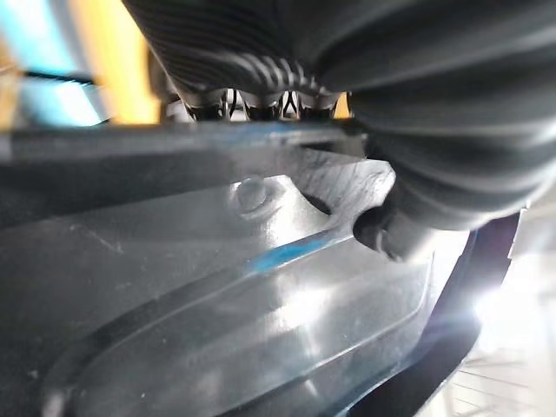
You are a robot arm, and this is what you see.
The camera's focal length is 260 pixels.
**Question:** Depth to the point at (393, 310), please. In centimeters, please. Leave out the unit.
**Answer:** 15.4

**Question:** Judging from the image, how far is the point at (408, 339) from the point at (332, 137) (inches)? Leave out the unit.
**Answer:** 5.7

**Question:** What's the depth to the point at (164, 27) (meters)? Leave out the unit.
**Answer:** 0.052

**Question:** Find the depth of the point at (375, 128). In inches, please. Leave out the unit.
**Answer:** 2.3

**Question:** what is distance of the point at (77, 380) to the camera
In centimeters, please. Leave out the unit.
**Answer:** 8.4

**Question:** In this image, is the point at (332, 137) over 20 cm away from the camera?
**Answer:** no

